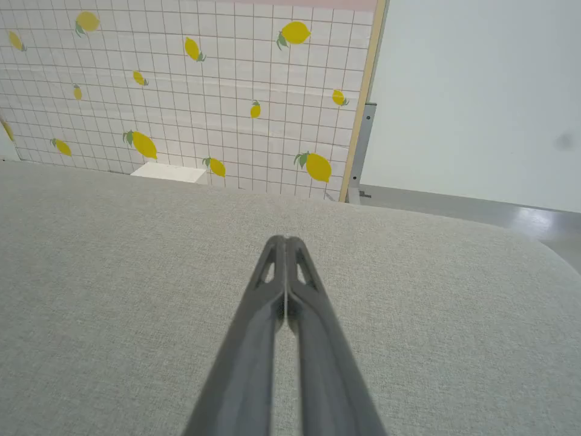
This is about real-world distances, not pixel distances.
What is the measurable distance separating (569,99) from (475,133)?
257mm

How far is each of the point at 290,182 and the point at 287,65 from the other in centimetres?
33.8

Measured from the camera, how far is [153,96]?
2.852 feet

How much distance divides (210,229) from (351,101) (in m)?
0.609

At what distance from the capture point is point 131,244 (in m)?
0.319

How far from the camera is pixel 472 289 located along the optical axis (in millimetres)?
319

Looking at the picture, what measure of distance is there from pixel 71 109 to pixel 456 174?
131.1 centimetres

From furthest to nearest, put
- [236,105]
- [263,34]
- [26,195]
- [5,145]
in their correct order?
[5,145] > [236,105] > [263,34] > [26,195]

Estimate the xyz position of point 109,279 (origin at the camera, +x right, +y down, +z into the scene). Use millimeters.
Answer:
(-172, 59, 275)

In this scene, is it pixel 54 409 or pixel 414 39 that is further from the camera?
pixel 414 39

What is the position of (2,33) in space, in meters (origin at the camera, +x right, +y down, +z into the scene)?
(-0.874, -0.561, 0.818)

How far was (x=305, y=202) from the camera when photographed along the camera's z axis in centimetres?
44.0

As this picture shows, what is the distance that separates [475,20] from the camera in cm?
80.9

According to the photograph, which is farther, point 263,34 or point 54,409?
point 263,34

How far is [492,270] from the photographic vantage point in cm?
35.0

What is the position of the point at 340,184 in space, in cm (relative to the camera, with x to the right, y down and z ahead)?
(15.5, -10.3, 93.9)

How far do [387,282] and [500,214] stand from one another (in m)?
1.042

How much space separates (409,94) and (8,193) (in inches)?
39.39

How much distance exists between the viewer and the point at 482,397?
0.732 ft

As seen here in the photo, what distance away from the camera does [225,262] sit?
0.310 m

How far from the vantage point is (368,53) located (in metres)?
0.740

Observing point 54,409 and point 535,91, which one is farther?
point 535,91

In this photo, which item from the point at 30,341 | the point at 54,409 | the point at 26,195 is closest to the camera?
the point at 54,409
